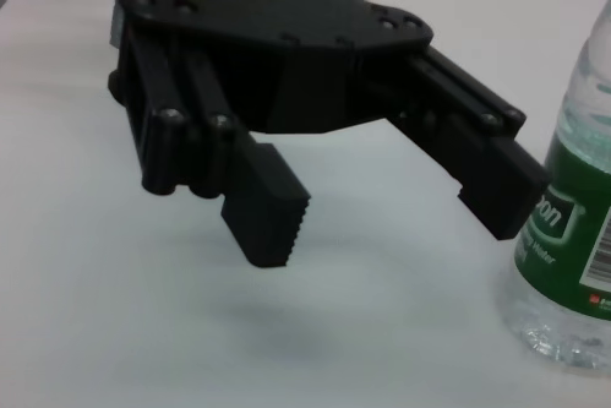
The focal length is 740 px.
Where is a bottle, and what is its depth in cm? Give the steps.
Location: (596, 233)
Edge pixels: (588, 37), (588, 368)
Size in pixels = 368 - 37 = 331 px
Real size: about 11.8 cm
Distance from the camera = focal length * real size / size in pixels = 740 * 11.8 / 331 = 26.4 cm
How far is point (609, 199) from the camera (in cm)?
23.6
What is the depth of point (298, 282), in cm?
31.0
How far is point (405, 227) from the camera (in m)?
0.349
